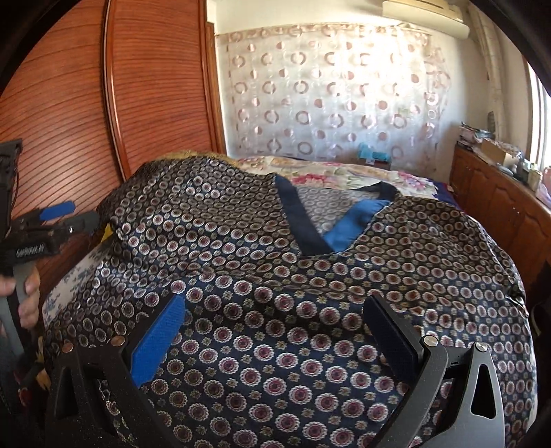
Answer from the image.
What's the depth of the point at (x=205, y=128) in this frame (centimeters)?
I'd estimate 116.4 centimeters.
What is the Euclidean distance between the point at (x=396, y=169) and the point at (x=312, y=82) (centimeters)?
112.0 centimeters
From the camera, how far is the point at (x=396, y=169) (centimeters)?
Estimated at 174.5 centimeters.
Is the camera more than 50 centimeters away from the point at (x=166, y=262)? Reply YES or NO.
NO
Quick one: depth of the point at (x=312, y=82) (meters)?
Depth: 1.587 meters.
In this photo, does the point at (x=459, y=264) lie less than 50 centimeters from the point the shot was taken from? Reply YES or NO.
YES
